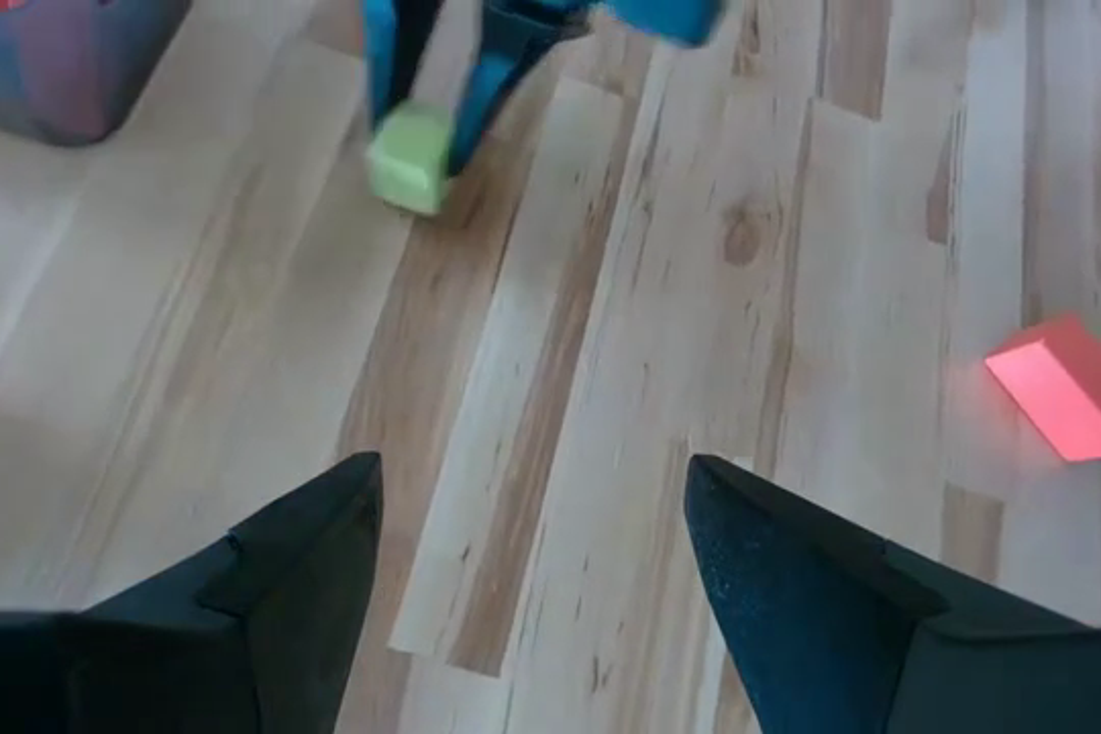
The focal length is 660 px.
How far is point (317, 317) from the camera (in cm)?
27.6
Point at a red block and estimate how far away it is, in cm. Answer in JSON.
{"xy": [1055, 365], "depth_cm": 29.5}
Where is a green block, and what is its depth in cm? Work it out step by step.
Location: (410, 141)
Edges: (395, 205), (427, 108)
Apparent size = sqrt((427 - 395)^2 + (205 - 108)^2) = 102 px
Actual size: about 4.2 cm
Depth = focal length * actual size / apparent size = 660 * 4.2 / 102 = 27.2 cm
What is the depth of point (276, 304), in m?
0.274
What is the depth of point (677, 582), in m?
0.269
